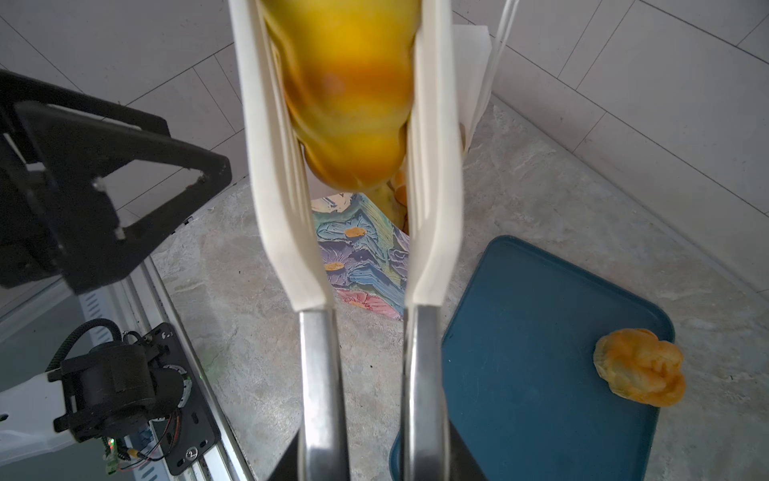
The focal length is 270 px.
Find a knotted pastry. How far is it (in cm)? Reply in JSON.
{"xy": [638, 366], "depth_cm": 33.0}
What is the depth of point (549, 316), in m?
0.401
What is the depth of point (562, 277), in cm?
42.0
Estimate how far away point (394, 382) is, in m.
0.394
